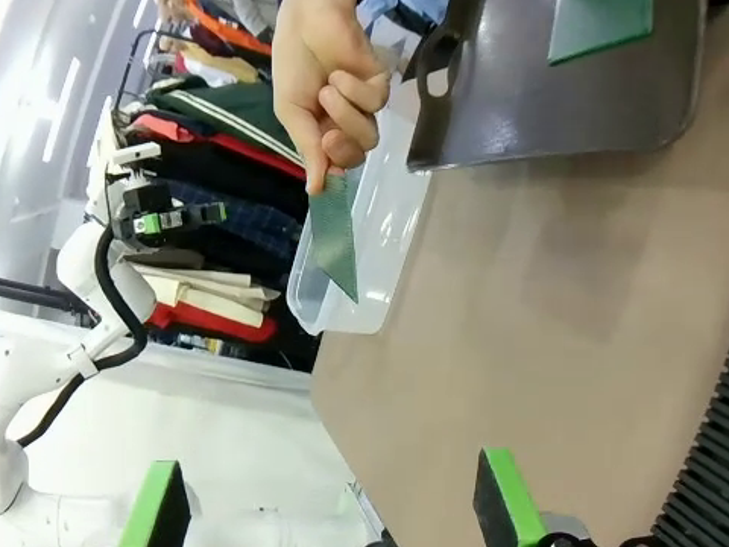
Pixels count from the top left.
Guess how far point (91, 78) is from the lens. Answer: ~5.29 m.
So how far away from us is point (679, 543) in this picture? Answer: ~0.26 m.
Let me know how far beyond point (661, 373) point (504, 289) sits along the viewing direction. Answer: ~0.20 m.
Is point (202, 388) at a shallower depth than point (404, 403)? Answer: No.
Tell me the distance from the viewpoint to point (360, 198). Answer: ~0.69 m.
